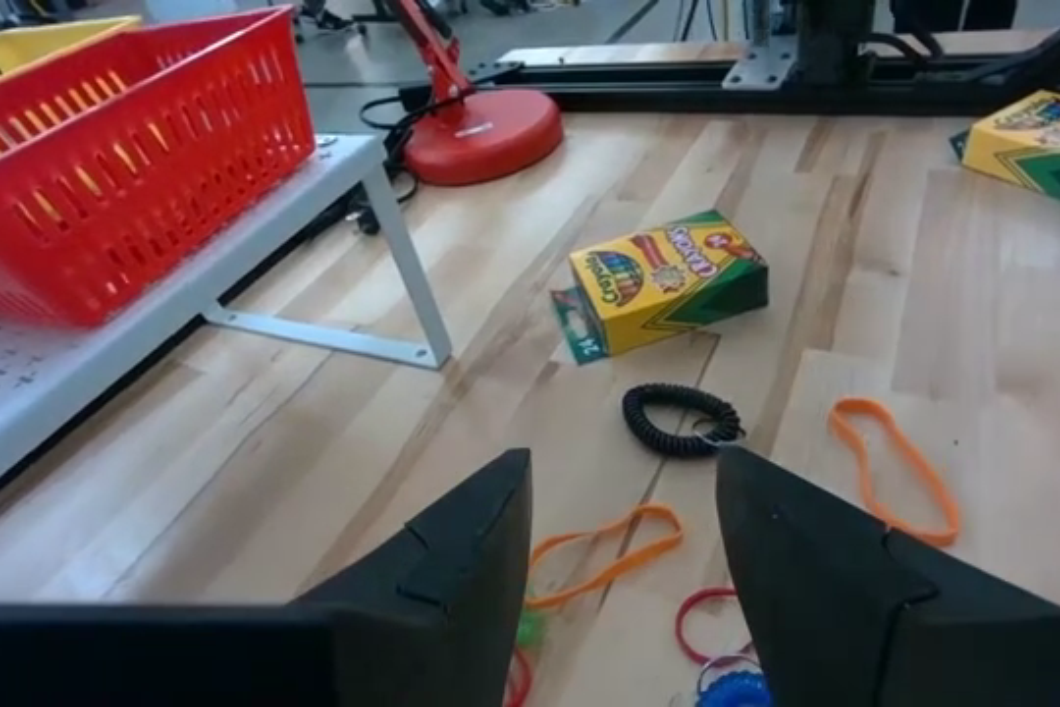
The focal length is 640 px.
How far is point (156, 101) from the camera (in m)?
0.209
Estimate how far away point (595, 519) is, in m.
0.280
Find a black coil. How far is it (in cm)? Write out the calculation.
Pixel: (654, 393)
Edges: (625, 420), (739, 420)
Apparent size = 739 - 625 = 114 px
True size ≈ 5.4 cm
Depth = focal length × true size / apparent size = 640 × 5.4 / 114 = 30.3 cm
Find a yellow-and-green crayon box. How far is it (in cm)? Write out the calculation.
Pixel: (676, 275)
Edges: (557, 315), (755, 251)
Apparent size = √((755 - 557)² + (315 - 251)²) = 208 px
True size ≈ 12.2 cm
Depth = focal length × true size / apparent size = 640 × 12.2 / 208 = 37.5 cm
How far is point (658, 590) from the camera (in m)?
0.250
